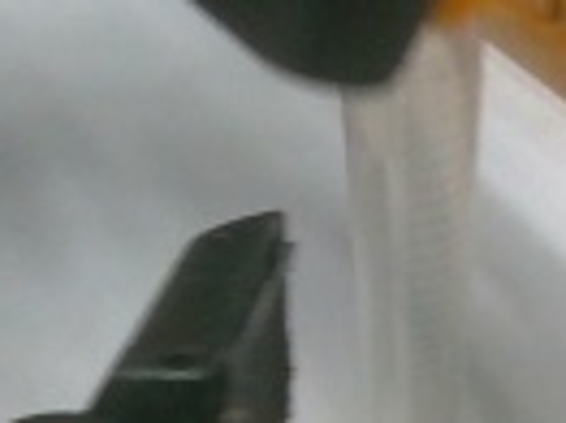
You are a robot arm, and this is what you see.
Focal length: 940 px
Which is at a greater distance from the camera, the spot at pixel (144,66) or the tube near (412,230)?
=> the spot at pixel (144,66)
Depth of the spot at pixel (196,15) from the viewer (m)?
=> 0.360 metres
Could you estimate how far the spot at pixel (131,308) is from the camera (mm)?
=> 266 millimetres
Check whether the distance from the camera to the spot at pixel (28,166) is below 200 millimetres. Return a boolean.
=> false
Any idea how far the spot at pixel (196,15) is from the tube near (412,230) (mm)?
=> 258 millimetres
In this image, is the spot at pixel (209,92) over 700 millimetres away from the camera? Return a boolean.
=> false
